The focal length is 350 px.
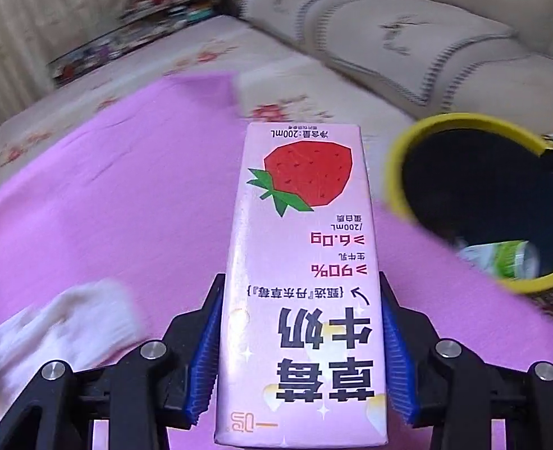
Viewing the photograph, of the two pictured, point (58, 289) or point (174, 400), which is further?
point (58, 289)

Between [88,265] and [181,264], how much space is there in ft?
0.265

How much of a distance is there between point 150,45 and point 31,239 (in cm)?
209.3

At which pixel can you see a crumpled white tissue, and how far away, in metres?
(74, 324), 0.211 metres

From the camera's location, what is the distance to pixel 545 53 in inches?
34.60

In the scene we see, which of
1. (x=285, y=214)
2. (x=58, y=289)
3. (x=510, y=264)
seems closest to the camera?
(x=285, y=214)

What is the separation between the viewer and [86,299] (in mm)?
221

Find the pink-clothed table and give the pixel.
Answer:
(119, 195)

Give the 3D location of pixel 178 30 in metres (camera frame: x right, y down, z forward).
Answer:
(-0.675, -1.281, 1.975)

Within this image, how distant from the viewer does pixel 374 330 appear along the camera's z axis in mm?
91

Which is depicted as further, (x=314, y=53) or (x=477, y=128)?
(x=314, y=53)

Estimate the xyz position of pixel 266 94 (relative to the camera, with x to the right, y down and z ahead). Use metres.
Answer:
(-0.043, -0.512, 1.297)

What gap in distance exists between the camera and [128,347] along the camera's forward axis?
0.198m

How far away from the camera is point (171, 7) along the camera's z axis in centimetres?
196.7

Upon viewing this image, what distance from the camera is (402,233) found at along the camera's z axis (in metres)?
0.226

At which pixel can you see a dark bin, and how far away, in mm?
(484, 189), 386 mm

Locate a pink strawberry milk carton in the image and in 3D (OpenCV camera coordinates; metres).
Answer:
(298, 223), at (0.007, -0.001, 0.109)

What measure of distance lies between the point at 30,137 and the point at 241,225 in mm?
2036

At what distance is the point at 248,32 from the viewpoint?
1.748 metres

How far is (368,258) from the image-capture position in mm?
102

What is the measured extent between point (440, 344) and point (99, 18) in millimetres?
2854
